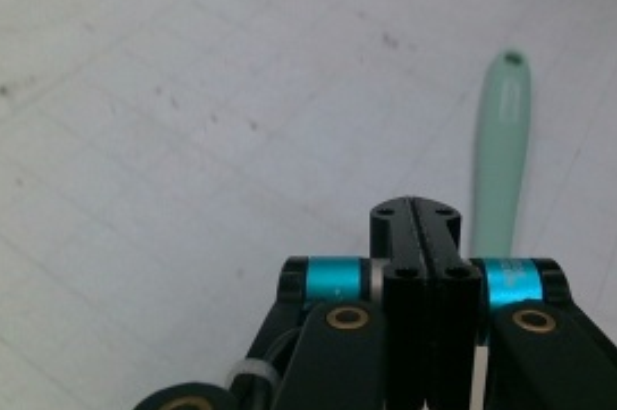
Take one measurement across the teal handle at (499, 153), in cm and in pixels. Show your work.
True size ~ 1.8 cm
Endpoints: (478, 152), (525, 155)
Apparent size = sqrt((525 - 478)**2 + (155 - 152)**2) = 47 px
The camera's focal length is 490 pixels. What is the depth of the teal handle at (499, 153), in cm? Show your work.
Depth = focal length * true size / apparent size = 490 * 1.8 / 47 = 18.8 cm
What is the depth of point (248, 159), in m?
0.168
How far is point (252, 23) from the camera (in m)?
0.207
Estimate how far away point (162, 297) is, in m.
0.138
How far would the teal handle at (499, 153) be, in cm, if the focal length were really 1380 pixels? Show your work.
Depth = focal length * true size / apparent size = 1380 * 1.8 / 47 = 52.9 cm
